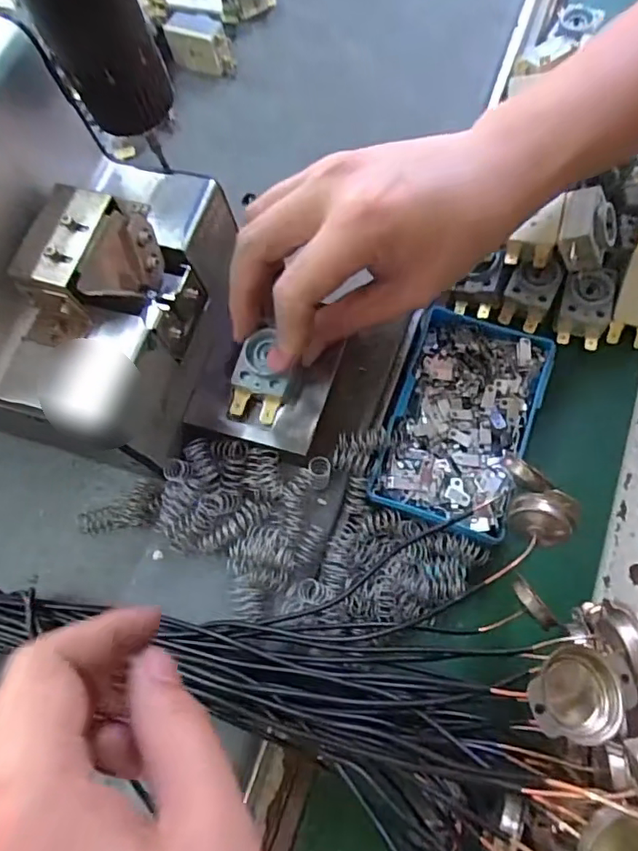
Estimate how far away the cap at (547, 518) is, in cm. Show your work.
Opposite edges: (507, 519), (578, 519)
Physical span ≈ 2.9 cm
Span in pixels = 578 - 507 = 71 px
Focal length ≈ 560 px
Depth = focal length · physical span / span in pixels = 560 · 2.9 / 71 = 22.9 cm
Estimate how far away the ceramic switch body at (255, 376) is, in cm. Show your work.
Opposite edges: (260, 329), (241, 418)
Physical span ≈ 4.3 cm
Span in pixels = √((260 - 241)² + (418 - 329)²) = 91 px
Depth = focal length · physical span / span in pixels = 560 · 4.3 / 91 = 26.5 cm
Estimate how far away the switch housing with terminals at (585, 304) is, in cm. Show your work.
Opposite edges: (605, 268), (585, 349)
Physical span ≈ 4.7 cm
Span in pixels = √((605 - 585)² + (349 - 268)²) = 83 px
Depth = focal length · physical span / span in pixels = 560 · 4.7 / 83 = 31.7 cm
